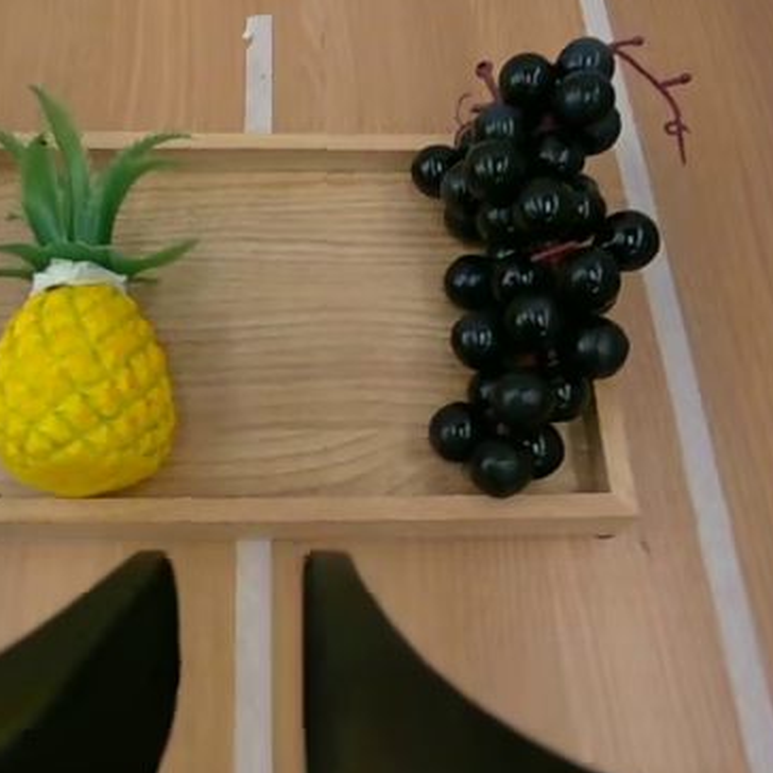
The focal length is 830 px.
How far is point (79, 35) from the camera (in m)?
0.387
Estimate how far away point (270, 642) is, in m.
0.276
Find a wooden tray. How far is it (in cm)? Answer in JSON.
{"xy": [306, 317], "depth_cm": 31.9}
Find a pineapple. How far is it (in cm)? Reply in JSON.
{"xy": [79, 385], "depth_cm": 24.3}
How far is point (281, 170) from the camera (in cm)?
34.6
